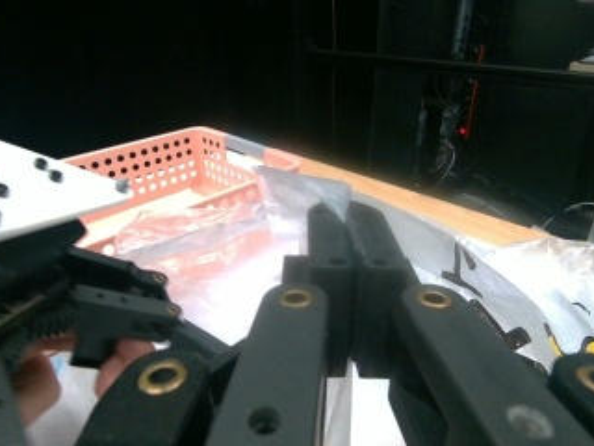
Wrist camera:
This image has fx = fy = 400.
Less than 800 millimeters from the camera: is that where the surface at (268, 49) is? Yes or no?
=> no
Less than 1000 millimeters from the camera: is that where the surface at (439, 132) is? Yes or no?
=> no
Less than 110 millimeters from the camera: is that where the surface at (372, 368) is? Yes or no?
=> yes
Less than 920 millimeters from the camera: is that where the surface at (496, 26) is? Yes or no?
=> no
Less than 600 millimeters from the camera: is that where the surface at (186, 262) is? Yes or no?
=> yes
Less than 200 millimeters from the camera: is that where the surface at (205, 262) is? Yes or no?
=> no
